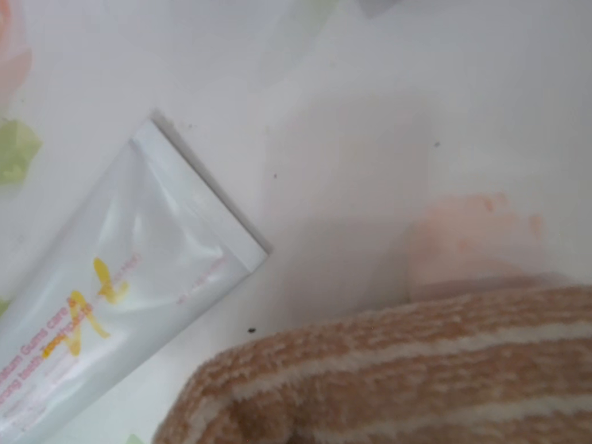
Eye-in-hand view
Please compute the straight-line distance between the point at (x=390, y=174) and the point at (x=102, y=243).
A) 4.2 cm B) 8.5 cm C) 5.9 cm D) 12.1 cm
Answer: B
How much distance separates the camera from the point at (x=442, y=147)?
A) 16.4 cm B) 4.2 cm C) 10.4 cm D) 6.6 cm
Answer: C
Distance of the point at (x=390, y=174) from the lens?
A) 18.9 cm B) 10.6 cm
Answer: B
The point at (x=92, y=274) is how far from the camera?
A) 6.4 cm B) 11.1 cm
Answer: B
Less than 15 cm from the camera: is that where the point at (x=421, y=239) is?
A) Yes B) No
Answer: A
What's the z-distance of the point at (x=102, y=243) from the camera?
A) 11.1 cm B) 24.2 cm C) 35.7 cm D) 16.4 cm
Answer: A
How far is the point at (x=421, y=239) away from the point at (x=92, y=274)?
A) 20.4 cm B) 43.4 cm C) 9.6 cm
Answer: C
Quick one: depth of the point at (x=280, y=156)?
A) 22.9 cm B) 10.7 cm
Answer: B
